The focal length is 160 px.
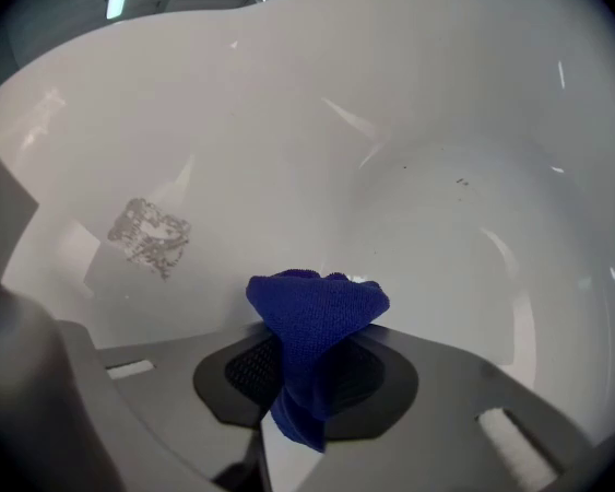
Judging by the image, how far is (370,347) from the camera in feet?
0.226

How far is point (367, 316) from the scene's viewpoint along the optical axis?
0.262 feet

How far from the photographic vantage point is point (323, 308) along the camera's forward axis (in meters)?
0.077

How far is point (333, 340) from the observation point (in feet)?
0.243

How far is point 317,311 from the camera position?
0.077 meters

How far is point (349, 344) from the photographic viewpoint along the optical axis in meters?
0.078

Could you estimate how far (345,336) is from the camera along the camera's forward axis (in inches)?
3.01

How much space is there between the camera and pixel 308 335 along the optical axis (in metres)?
0.075

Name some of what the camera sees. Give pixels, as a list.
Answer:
- grey scuff (150, 232)
